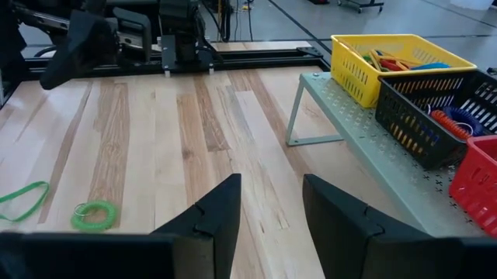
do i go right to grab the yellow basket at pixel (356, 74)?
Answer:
yep
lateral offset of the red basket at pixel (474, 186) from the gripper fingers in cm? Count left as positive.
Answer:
-17.3
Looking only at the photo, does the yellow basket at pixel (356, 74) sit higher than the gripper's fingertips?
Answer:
yep
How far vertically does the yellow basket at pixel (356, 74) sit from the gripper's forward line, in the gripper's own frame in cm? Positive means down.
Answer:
-2.2
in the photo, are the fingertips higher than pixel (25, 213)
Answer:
yep
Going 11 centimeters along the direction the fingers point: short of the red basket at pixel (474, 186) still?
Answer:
nope
